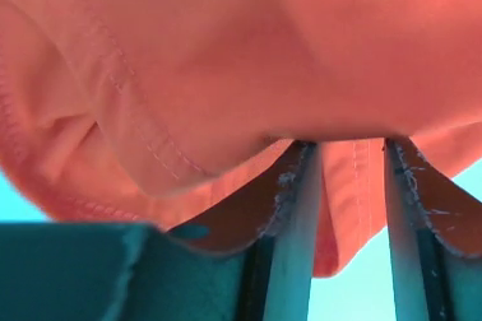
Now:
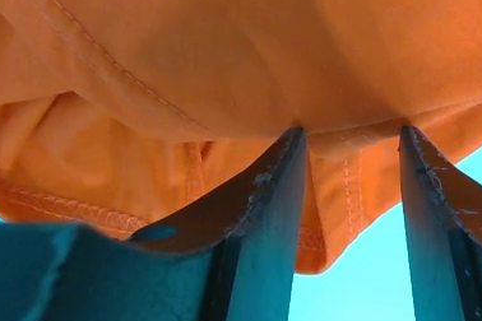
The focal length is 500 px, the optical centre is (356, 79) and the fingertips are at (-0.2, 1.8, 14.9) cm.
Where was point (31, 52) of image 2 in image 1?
[73, 77]
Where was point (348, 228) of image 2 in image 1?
[358, 235]
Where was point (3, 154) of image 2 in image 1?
[53, 164]
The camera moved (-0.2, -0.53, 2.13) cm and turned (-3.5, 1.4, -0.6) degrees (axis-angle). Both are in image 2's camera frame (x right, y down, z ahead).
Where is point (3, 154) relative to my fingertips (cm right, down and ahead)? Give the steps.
In image 1: (53, 164)
Lens distortion: small
Without the rotation = (53, 164) rotated by (3.5, -1.4, 0.6) degrees = (38, 131)
Shift in x = 38 - 3 = 35 px
Pixels from centre = 38 - 356 = -318 px
Depth = (focal length * move right - pixels from centre * move ahead) / shift = (500 * (-0.2) - (-318) * 2.13) / 35 = (-100 - (-677.34)) / 35 = 577.34 / 35 = 16.5 cm
Right of the camera ~ -11.8 cm
Down from the camera ~ 2.5 cm
From the fingertips = (right, down, depth) - fingertips = (-11.8, 2.5, 16.5) - (-0.2, 1.8, 14.9) = (-11.6, 0.7, 1.6) cm
Would the fingertips close on that exact spot? no
